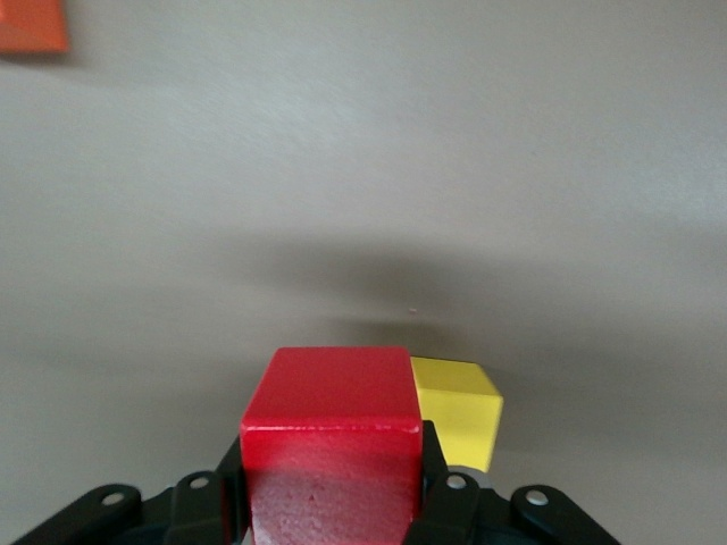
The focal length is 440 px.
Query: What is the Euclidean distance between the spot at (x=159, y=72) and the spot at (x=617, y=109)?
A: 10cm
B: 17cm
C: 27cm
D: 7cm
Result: C
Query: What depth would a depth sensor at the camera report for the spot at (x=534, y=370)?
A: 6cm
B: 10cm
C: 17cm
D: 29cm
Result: D
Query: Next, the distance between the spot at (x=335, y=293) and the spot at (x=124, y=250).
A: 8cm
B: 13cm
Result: B
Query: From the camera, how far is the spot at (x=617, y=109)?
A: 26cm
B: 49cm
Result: A
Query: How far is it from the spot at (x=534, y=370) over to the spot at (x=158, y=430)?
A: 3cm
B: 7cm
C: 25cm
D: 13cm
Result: C
